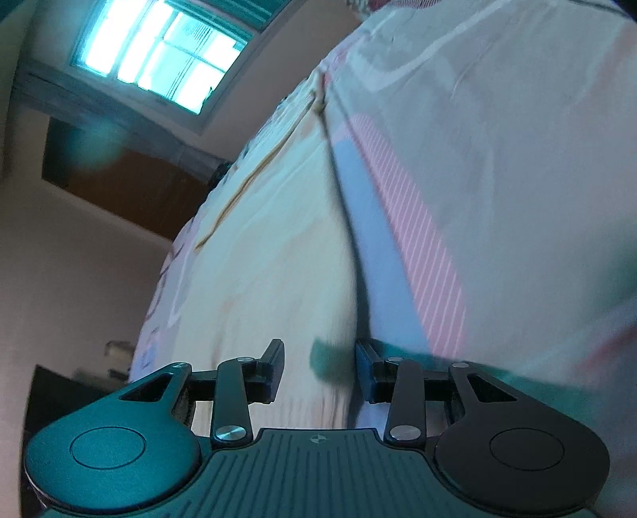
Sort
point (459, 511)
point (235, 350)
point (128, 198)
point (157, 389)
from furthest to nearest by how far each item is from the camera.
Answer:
point (128, 198) > point (235, 350) > point (157, 389) > point (459, 511)

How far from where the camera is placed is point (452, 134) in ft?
0.579

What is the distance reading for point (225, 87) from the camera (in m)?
1.773

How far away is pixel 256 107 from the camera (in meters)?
1.897

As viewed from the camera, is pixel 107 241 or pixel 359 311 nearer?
pixel 359 311

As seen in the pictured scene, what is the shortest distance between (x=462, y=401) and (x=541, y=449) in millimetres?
27

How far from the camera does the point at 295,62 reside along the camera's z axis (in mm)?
1662

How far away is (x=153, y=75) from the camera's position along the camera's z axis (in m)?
1.683

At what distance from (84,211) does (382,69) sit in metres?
3.150

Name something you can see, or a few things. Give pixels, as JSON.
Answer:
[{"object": "bright window", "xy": [159, 52]}]

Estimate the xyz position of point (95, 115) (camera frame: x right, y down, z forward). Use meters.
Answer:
(-1.712, -1.216, 1.540)

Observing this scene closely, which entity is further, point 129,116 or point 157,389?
point 129,116

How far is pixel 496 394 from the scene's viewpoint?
0.069 metres

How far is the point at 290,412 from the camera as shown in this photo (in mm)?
191

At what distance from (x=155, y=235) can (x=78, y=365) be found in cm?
153.5

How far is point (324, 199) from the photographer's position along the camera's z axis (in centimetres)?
26.7

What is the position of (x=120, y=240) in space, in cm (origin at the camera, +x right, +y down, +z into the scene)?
(-196.9, -33.9, 245.2)

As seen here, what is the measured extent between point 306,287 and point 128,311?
262.1 centimetres
